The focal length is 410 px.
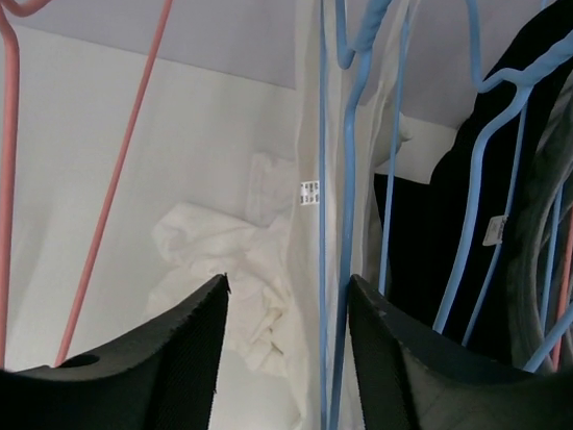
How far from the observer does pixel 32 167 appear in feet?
1.78

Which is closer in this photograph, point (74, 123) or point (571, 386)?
point (571, 386)

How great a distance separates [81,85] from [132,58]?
0.08m

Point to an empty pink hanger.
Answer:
[8, 180]

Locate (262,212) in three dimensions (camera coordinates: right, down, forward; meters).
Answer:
(-0.033, -0.003, 0.552)

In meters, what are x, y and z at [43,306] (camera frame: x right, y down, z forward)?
(-0.291, 0.110, 0.488)

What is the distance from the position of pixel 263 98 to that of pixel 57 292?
1.258 ft

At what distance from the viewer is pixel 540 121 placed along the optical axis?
262 millimetres

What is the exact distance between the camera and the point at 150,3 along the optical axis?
20.67 inches

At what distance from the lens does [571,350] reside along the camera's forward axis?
0.788 feet

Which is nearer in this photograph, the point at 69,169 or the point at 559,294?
the point at 559,294

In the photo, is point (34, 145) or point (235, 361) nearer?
point (235, 361)

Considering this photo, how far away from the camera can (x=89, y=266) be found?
51.0 centimetres

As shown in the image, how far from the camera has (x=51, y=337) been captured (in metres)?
0.48

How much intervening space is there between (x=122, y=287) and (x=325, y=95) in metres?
0.37

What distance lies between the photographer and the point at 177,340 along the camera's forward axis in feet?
0.29

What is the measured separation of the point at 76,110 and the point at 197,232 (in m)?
0.25

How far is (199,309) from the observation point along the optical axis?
105mm
